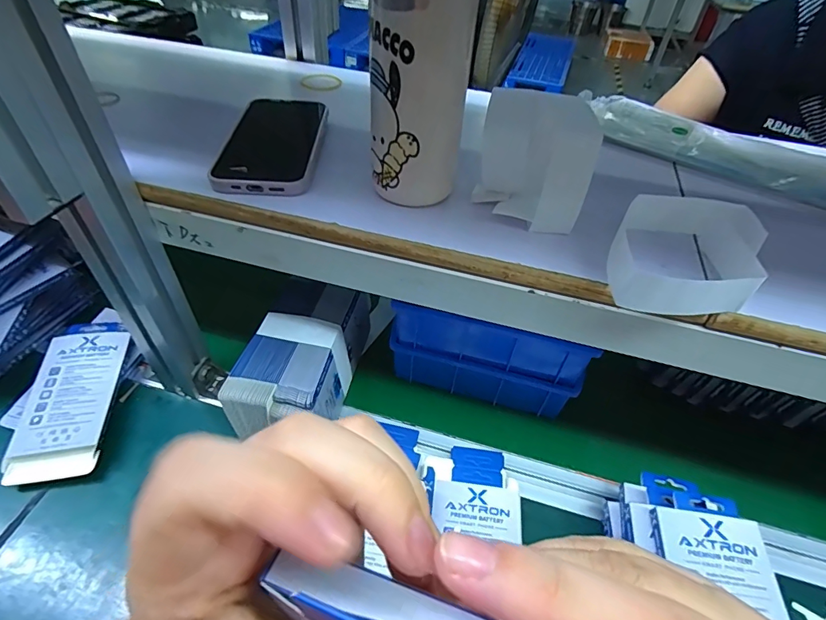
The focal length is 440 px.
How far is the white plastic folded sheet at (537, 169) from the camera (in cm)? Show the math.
Edge pixels: (556, 94), (531, 231)
True span across the view ~ 9.4 cm
Span in the image = sqrt((556 - 531)**2 + (231 - 94)**2) = 139 px
Depth = focal length * true span / span in the image = 440 * 9.4 / 139 = 29.8 cm
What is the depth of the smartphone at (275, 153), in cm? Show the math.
Edge pixels: (211, 167), (315, 167)
True span across the view ~ 8.8 cm
Span in the image = 315 - 211 = 104 px
Depth = focal length * true span / span in the image = 440 * 8.8 / 104 = 37.2 cm
